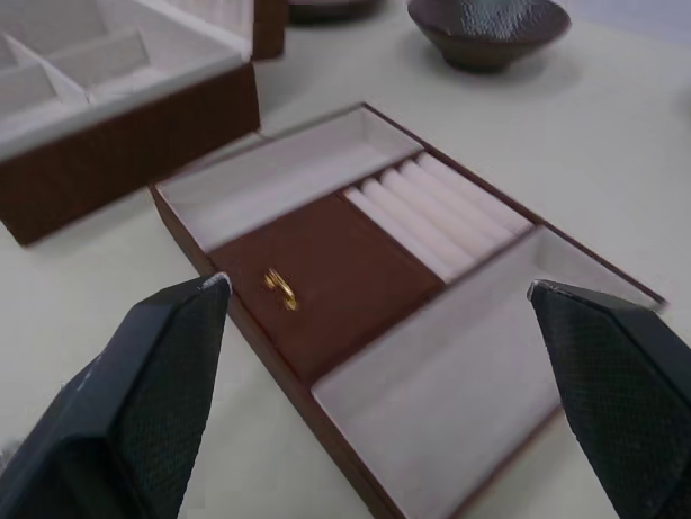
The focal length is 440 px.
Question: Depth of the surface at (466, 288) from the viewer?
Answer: around 21.4cm

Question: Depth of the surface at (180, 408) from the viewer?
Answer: around 7.2cm

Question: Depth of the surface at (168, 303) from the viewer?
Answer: around 7.6cm

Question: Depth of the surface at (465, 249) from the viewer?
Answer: around 21.8cm

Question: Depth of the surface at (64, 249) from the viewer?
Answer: around 24.3cm

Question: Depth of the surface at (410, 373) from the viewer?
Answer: around 20.0cm

